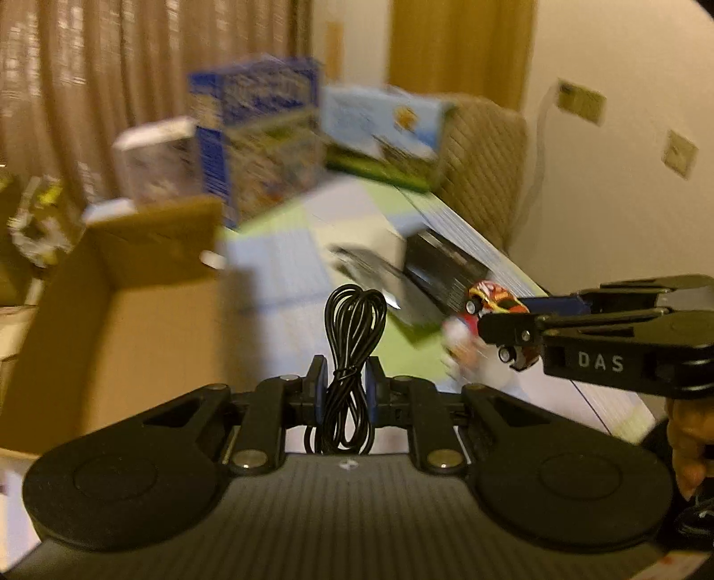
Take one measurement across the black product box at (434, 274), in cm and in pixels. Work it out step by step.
True size ≈ 7.4 cm
Endpoints: (423, 291), (455, 245)
Size in pixels = √((455 − 423)² + (291 − 245)²) = 56 px
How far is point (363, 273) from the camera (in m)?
0.440
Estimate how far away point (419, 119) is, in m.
0.602
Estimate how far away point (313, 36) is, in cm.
115.9
